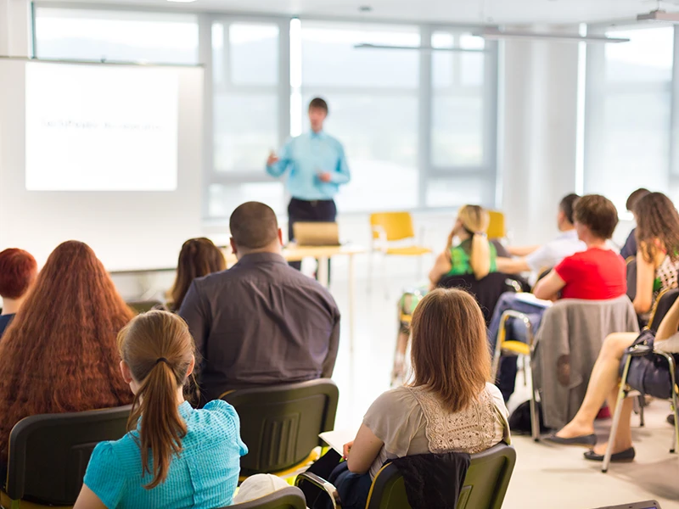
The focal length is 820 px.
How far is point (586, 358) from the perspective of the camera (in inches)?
161

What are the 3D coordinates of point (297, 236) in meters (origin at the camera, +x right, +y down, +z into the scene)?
(-0.29, -0.13, 5.77)

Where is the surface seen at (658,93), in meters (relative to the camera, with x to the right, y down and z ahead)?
(3.46, -1.75, 8.92)

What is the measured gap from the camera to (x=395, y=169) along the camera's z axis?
9.64m

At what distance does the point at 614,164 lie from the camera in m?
9.58

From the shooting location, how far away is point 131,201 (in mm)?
5965

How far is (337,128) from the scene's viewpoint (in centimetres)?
925

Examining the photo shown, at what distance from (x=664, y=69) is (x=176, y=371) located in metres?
8.35

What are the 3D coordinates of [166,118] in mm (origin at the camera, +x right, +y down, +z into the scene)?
(-1255, -990, 5977)

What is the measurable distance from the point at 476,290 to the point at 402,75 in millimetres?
5436

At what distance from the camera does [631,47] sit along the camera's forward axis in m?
9.18

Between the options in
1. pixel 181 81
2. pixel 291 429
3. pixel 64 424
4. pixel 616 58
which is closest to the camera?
pixel 64 424

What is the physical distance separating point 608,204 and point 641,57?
5830 millimetres

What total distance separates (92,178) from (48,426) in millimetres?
3817

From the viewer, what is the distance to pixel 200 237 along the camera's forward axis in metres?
3.46

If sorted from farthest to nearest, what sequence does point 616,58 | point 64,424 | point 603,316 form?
point 616,58 > point 603,316 > point 64,424

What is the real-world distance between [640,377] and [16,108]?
428cm

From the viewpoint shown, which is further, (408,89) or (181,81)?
(408,89)

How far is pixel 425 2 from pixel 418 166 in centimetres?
225

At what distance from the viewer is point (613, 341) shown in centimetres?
387

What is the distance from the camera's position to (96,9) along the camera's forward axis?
7953 millimetres

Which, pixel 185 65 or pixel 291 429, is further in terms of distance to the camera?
pixel 185 65

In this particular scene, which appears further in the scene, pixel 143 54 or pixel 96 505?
pixel 143 54
